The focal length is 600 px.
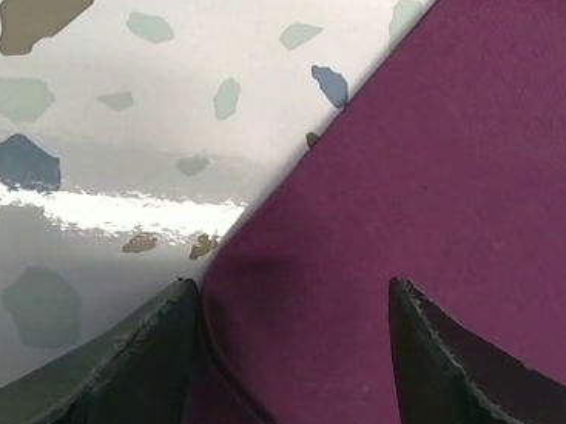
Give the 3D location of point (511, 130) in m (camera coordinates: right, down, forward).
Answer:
(0.084, -0.030, 0.215)

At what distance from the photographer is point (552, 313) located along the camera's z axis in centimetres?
23.5

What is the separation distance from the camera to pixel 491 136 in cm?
20.9

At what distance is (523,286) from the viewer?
0.734 ft

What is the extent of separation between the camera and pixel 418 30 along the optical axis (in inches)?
7.34

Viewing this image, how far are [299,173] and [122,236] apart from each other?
5.1 centimetres

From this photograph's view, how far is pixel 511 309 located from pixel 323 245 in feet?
0.302

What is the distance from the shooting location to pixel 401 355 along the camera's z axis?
125mm

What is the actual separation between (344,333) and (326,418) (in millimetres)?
25

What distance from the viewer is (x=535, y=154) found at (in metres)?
0.224

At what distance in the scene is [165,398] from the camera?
11.8cm

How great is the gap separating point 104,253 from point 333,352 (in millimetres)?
72

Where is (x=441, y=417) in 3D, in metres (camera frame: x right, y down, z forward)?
(0.023, 0.030, 0.088)

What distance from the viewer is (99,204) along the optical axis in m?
0.141

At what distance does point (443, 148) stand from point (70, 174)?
0.385 ft

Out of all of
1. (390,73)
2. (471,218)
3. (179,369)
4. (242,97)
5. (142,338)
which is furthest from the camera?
(471,218)

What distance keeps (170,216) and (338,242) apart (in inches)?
2.00

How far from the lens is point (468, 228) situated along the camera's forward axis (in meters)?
0.205

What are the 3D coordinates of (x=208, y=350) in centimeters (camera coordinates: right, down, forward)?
(-1.8, 3.4, 15.3)

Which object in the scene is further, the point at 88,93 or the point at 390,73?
the point at 390,73

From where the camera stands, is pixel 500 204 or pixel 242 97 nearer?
pixel 242 97

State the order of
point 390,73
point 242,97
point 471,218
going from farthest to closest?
1. point 471,218
2. point 390,73
3. point 242,97

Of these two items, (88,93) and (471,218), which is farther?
(471,218)
